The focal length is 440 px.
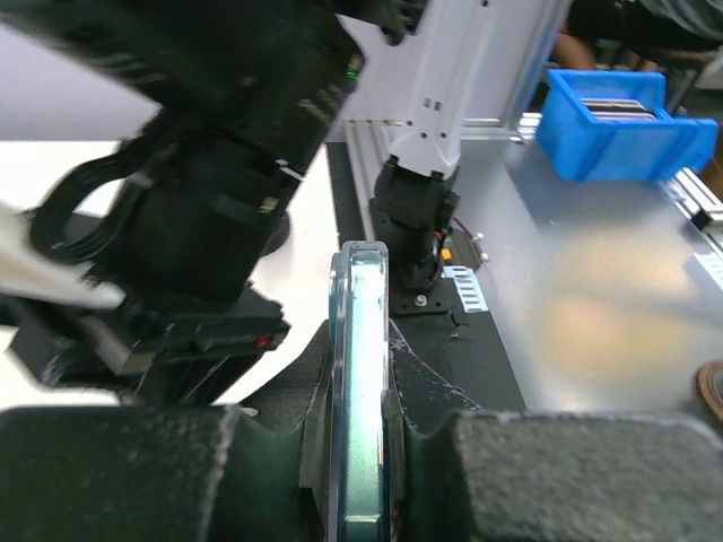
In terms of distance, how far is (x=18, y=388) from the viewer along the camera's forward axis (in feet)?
1.351

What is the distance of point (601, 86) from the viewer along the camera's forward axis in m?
0.733

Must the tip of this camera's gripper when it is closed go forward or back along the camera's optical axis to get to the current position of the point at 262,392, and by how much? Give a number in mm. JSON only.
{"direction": "back", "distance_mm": 62}

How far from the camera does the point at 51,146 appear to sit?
0.638 m

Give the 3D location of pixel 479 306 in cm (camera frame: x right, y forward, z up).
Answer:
(13.8, 52.8, -3.4)

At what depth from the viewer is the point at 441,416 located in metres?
0.073

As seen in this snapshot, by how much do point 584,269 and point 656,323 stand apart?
0.348ft

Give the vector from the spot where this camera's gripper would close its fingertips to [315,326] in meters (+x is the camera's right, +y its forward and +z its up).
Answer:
(-0.052, 0.342, -0.037)

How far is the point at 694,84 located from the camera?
184.1cm

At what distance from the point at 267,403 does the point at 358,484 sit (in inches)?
0.87

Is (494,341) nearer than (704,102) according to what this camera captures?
Yes

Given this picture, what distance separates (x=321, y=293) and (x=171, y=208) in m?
0.378

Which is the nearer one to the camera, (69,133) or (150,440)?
(150,440)

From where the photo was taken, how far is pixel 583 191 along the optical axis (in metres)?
0.698

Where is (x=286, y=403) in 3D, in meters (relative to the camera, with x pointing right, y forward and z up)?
(-0.014, 0.080, -0.023)

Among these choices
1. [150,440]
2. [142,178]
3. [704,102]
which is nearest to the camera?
[150,440]

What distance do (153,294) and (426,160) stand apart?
340mm

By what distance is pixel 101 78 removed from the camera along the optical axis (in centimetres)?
62.9

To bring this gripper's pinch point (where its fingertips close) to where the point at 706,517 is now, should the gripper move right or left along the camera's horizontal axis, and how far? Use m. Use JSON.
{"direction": "right", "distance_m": 0.025}

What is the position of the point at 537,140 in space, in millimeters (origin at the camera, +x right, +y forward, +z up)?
(305, 777, 243)

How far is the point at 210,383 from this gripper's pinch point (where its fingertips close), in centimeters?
9.3

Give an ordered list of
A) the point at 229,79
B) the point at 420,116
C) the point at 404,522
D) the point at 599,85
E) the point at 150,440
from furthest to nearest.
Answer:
the point at 599,85 > the point at 420,116 > the point at 229,79 > the point at 404,522 > the point at 150,440

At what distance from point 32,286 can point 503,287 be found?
0.508m

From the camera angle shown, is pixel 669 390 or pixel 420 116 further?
pixel 669 390

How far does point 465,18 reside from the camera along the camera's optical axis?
0.355 metres

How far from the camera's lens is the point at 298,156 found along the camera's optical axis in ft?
0.499

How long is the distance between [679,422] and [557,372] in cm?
49.5
